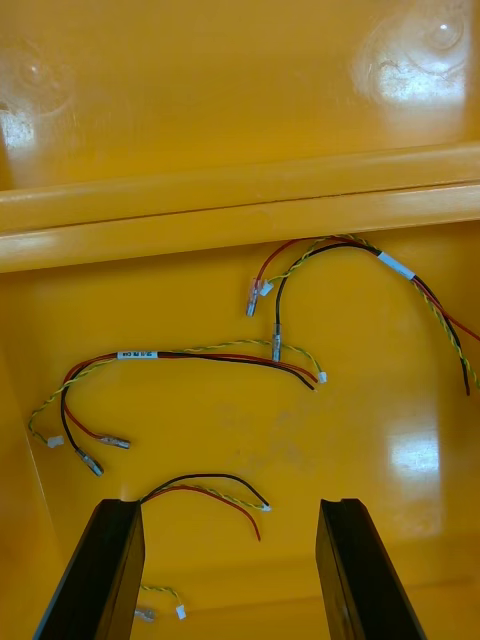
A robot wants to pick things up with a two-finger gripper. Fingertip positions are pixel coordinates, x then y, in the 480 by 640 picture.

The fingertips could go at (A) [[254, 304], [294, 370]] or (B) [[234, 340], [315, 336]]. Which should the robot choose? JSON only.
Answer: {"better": "B", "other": "blocked"}

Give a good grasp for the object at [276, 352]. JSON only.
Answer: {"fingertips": [[242, 343], [307, 321]]}

